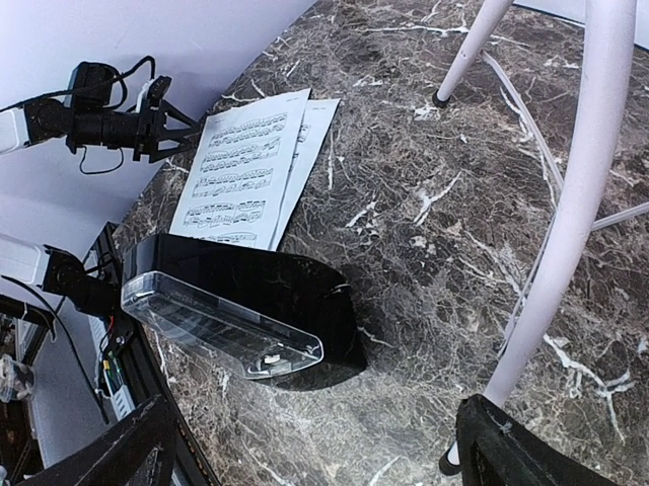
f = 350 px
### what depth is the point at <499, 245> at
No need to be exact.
27 cm

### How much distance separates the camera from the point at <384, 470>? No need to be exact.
25 cm

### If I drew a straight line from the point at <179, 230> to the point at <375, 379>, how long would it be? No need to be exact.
36 cm

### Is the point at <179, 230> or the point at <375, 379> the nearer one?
the point at <375, 379>

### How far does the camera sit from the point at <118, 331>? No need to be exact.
47 cm

